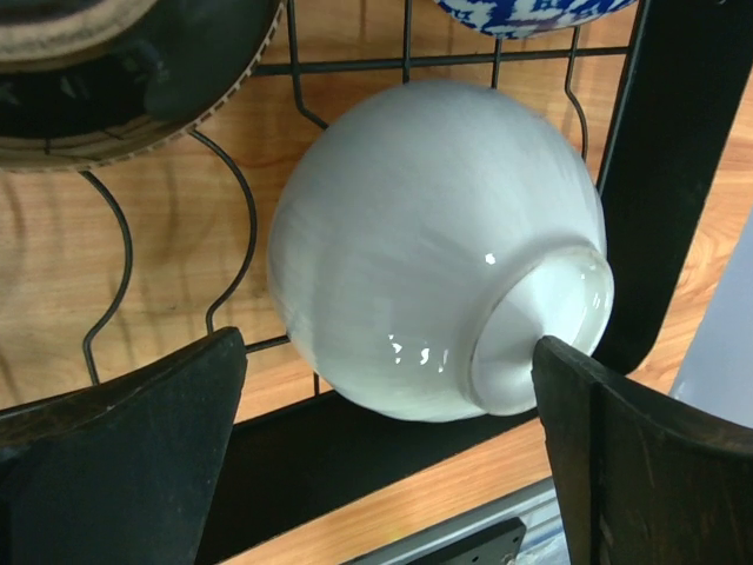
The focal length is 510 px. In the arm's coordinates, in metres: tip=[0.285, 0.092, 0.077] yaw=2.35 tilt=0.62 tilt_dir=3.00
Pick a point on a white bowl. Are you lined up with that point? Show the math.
White bowl: at (437, 241)
Spot straight below the gripper: (385, 340)
Offset right in the image ~ 0.010 m
Offset up in the image ~ 0.035 m
Image right, in the arm's axes = (cos(yaw), sin(yaw)) = (cos(2.35), sin(2.35)) = (-0.703, 0.711)
Image up, in the arm's axes = (-sin(yaw), cos(yaw)) = (-0.711, -0.703)
Move = offset right * image right + offset up * image up = 0.010 * (-0.703, 0.711) + 0.035 * (-0.711, -0.703) = (-0.032, -0.017) m
New position = tip + move = (0.285, 0.092) + (-0.032, -0.017) = (0.253, 0.075) m
Length of the move = sqrt((-0.032)**2 + (-0.017)**2) = 0.036 m
Lined up (within 0.02 m)? 0.036 >= 0.02, so no
